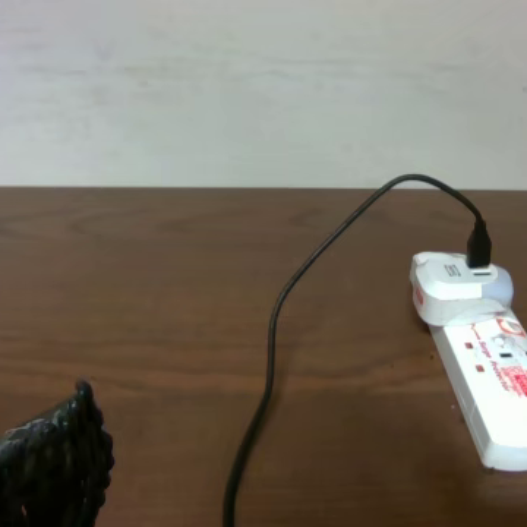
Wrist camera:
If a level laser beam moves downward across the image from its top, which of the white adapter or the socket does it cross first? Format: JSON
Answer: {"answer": "the white adapter"}
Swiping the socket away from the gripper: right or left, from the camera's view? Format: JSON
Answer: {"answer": "right"}
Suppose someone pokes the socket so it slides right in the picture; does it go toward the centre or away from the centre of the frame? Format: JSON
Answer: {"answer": "away from the centre"}
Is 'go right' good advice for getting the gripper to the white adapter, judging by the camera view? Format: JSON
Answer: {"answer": "yes"}
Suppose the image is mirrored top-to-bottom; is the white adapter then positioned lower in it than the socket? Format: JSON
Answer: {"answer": "yes"}
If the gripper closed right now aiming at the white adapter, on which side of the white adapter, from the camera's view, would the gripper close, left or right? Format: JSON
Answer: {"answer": "left"}
